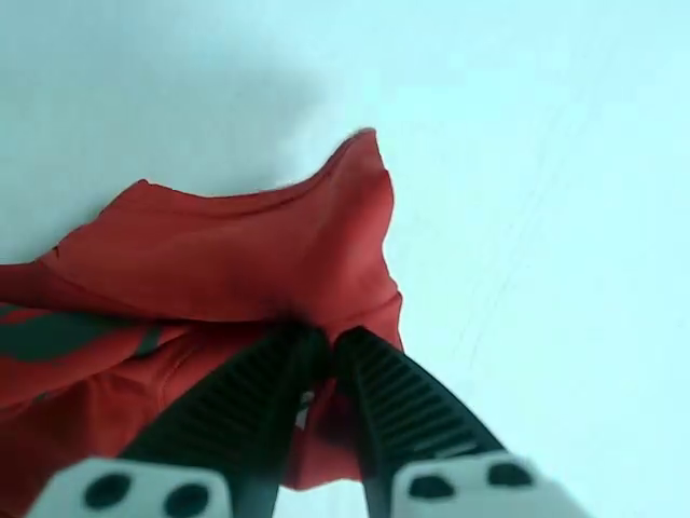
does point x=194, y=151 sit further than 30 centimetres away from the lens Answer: No.
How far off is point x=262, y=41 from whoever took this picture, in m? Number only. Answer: 0.218
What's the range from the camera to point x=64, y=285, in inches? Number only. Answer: 6.7
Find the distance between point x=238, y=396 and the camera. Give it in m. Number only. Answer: 0.100
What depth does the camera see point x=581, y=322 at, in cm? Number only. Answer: 24.7
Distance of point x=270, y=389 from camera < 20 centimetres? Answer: Yes.
